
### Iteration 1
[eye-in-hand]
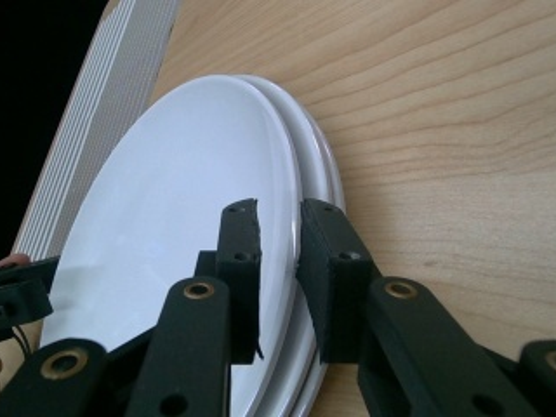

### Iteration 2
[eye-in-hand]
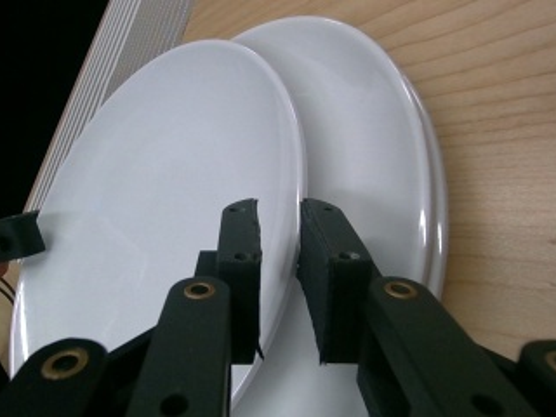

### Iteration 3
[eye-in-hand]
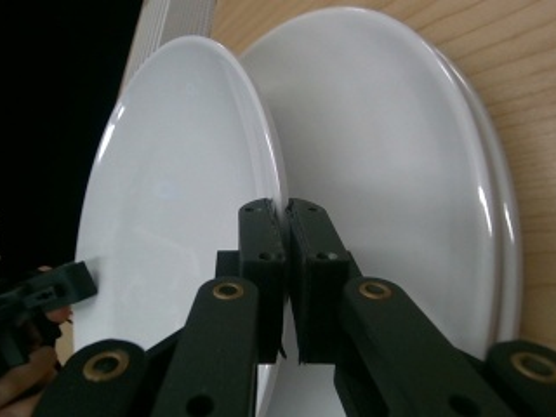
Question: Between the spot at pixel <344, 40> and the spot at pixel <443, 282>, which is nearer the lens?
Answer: The spot at pixel <443, 282>, it seems.

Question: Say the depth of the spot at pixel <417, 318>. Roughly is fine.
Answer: It's 62 mm away.

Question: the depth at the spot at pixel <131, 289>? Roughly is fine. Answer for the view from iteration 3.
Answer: It's roughly 208 mm from the lens.

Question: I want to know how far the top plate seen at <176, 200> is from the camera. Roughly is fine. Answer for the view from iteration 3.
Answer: The top plate seen at <176, 200> sits about 196 mm away.

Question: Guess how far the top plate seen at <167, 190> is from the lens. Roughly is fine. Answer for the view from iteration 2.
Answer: It's roughly 197 mm from the lens.

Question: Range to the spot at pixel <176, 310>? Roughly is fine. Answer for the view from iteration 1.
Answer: Roughly 60 mm from the viewpoint.

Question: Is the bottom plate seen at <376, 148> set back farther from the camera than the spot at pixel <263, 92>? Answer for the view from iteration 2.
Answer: No

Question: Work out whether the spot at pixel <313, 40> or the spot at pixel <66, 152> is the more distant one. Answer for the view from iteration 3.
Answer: The spot at pixel <66, 152> is further.

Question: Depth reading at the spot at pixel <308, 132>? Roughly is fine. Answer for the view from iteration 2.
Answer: The depth is 126 mm.

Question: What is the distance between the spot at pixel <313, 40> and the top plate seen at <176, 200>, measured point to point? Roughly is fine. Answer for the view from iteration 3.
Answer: Around 102 mm.

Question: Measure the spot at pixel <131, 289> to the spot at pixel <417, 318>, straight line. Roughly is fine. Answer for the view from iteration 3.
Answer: They're about 182 mm apart.

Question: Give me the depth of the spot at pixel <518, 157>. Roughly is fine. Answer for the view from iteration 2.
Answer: Looks like 105 mm.

